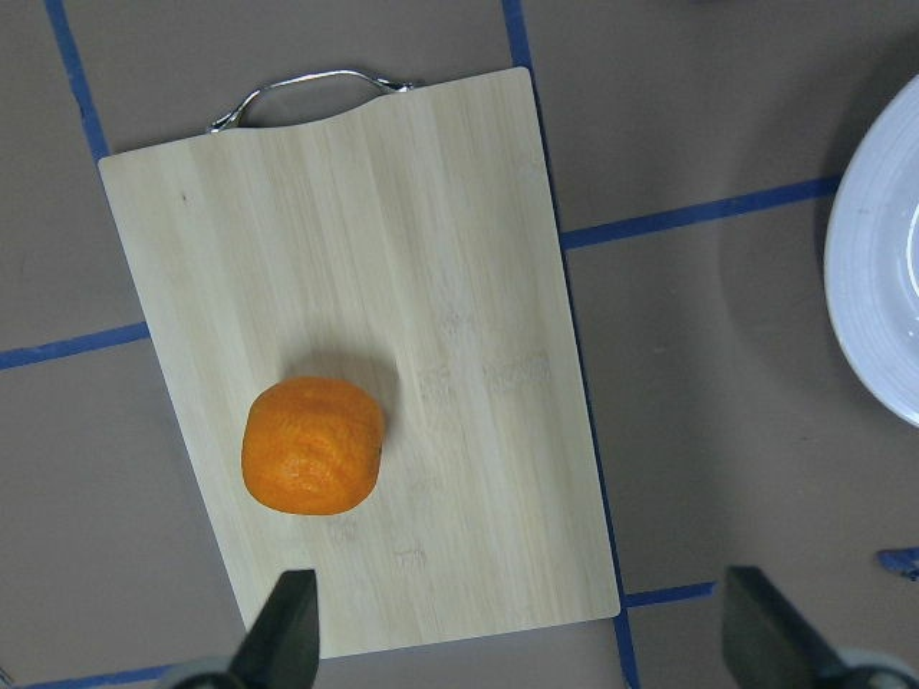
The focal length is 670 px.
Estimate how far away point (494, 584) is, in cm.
42.3
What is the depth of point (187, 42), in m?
0.35
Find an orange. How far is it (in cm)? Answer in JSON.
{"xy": [313, 429], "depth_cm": 32.9}
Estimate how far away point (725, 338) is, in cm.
38.3
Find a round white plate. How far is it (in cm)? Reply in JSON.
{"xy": [872, 240], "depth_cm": 34.0}
